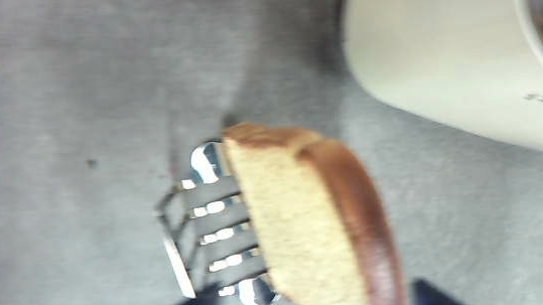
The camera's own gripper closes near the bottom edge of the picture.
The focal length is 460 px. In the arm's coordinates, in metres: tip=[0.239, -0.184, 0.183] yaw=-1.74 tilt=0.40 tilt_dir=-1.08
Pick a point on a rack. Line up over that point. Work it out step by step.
Rack: pixel (205, 233)
Where the gripper would land: (233, 214)
Error right in the picture ≈ -0.018 m
Error up in the picture ≈ -0.011 m
Picture right, in the arm's axes = (cos(yaw), sin(yaw)) = (cos(-1.74), sin(-1.74)) = (-0.168, -0.986)
Picture up, in the arm's axes = (-sin(yaw), cos(yaw)) = (0.986, -0.168)
Move = error right * picture right + error up * picture up = -0.018 * (-0.168, -0.986) + (-0.011) * (0.986, -0.168) = (-0.008, 0.020) m
Goal = tip + move = (0.239, -0.184) + (-0.008, 0.020) = (0.231, -0.164) m
Length of the move = sqrt((-0.008)^2 + 0.020^2) = 0.022 m
Lined up before moving (within 0.02 m)? 0.022 >= 0.02, so no
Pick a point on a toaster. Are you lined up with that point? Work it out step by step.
Toaster: pixel (441, 50)
Where the gripper would land: (233, 214)
Error right in the picture ≈ 0.073 m
Error up in the picture ≈ 0.082 m
Picture right, in the arm's axes = (cos(yaw), sin(yaw)) = (cos(-1.74), sin(-1.74)) = (-0.168, -0.986)
Picture up, in the arm's axes = (-sin(yaw), cos(yaw)) = (0.986, -0.168)
Move = error right * picture right + error up * picture up = 0.073 * (-0.168, -0.986) + 0.082 * (0.986, -0.168) = (0.069, -0.086) m
Goal = tip + move = (0.239, -0.184) + (0.069, -0.086) = (0.308, -0.270) m
Length of the move = sqrt(0.069^2 + (-0.086)^2) = 0.110 m
Lined up (within 0.02 m)? 0.110 >= 0.02, so no
